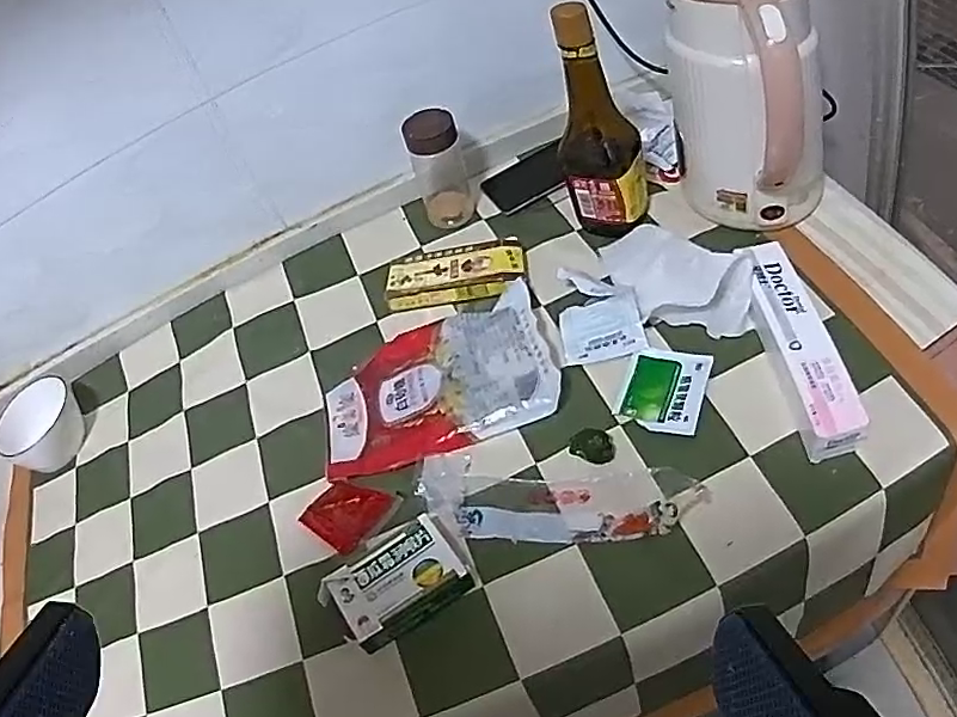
Question: Point to a yellow box. (Use 'None' if it's out of view.)
Answer: (453, 275)

Question: Give the pixel coordinates of the cream kettle. (Use 'None' if it's out of view.)
Answer: (746, 102)

Question: Point to the brown sauce bottle. (Use 'None' if it's out of view.)
Answer: (596, 138)

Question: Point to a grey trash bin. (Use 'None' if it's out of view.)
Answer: None

